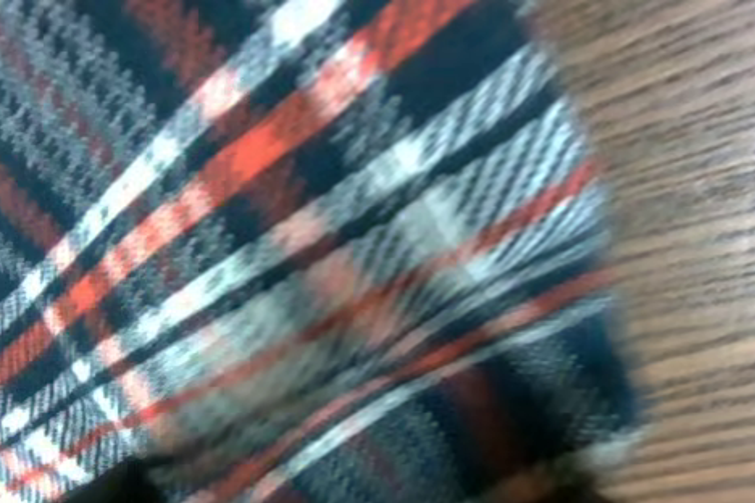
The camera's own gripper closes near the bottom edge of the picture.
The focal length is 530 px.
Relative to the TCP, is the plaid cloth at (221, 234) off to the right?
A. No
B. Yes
A. No
